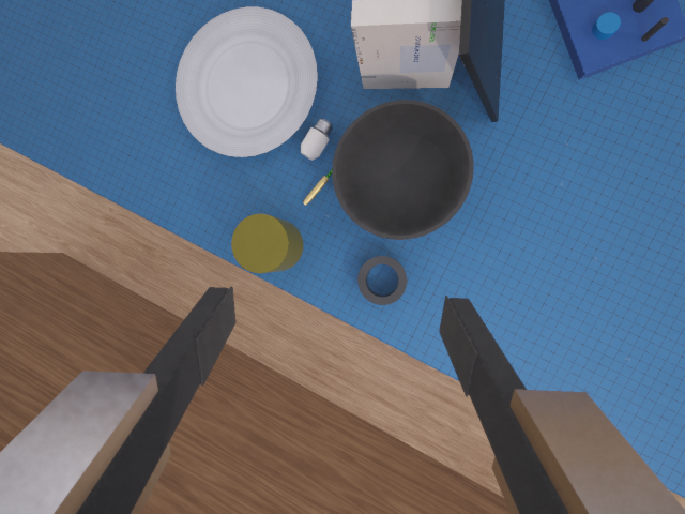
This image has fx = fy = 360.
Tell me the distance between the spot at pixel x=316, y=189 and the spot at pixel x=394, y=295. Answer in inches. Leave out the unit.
5.3

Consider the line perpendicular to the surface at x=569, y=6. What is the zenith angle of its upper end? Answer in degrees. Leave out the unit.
0

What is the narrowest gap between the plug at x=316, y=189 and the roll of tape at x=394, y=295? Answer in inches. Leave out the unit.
3.4

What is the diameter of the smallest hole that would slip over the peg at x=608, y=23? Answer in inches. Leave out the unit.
0.8

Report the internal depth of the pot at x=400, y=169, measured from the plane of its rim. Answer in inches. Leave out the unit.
1.8

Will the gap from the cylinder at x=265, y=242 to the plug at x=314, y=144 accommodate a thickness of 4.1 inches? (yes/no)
No

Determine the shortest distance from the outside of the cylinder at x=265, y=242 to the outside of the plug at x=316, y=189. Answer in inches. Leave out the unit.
1.0

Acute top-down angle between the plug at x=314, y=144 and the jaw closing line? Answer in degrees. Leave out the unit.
60

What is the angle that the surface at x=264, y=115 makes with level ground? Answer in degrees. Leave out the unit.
1

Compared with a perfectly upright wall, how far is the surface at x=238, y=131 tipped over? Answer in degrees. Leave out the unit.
66

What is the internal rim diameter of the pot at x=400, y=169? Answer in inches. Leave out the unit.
4.5

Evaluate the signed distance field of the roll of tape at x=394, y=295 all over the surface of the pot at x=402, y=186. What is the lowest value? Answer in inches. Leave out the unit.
0.8

